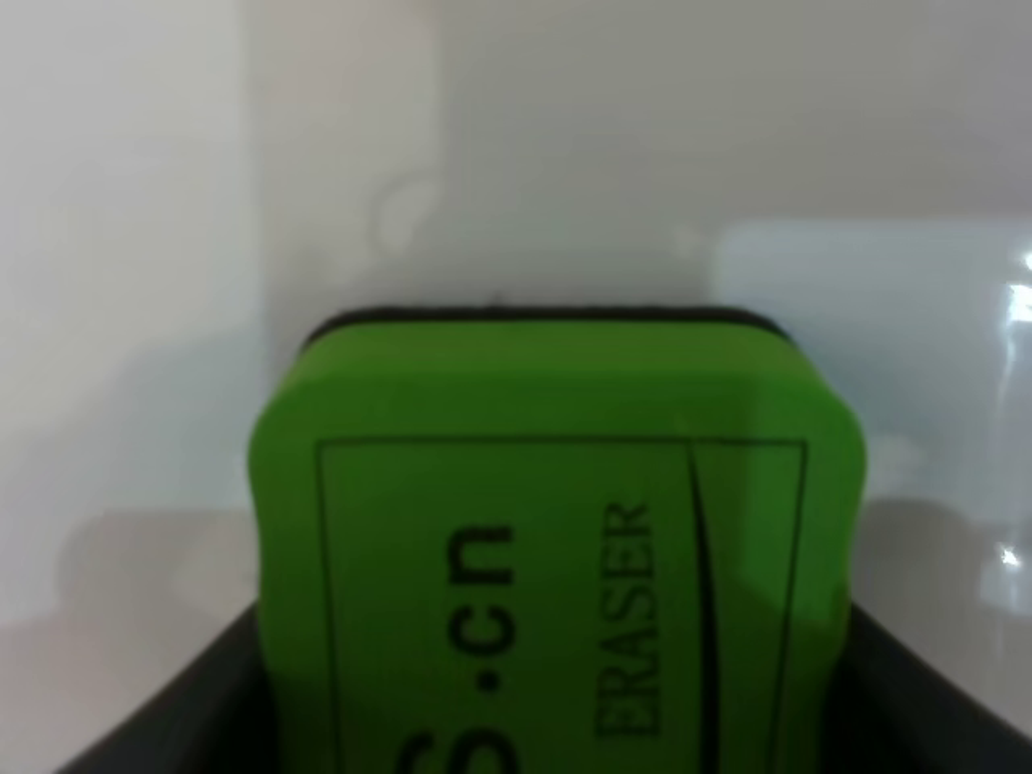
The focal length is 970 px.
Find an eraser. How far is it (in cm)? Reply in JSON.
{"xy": [558, 532], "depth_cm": 9.1}
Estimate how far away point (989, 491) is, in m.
0.111
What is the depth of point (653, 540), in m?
0.091
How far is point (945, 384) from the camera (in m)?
0.106
